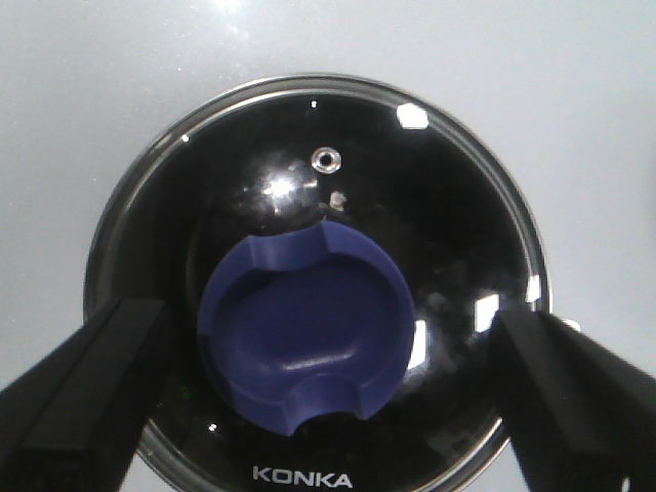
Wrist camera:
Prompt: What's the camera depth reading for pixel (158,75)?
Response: roughly 28.0 cm

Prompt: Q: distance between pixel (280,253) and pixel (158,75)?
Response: roughly 18.4 cm

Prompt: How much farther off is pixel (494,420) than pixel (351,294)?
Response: roughly 4.4 cm

